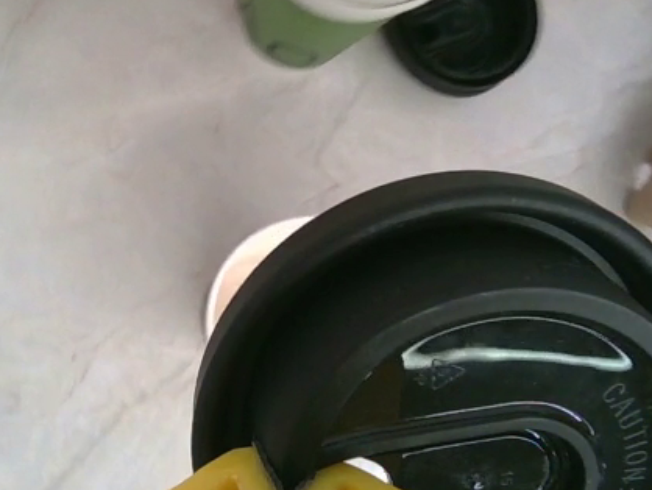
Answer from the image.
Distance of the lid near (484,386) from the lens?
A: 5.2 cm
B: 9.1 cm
B: 9.1 cm

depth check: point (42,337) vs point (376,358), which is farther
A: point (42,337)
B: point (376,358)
A: point (42,337)

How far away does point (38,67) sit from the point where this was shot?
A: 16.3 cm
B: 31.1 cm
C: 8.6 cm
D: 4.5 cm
B: 31.1 cm

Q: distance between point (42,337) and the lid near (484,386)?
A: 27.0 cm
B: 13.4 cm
A: 27.0 cm

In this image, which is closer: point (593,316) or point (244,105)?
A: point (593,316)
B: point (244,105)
A: point (593,316)

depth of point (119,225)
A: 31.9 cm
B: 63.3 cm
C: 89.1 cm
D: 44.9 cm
A: 31.9 cm

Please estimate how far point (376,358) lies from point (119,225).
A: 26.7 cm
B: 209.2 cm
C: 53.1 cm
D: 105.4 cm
A: 26.7 cm

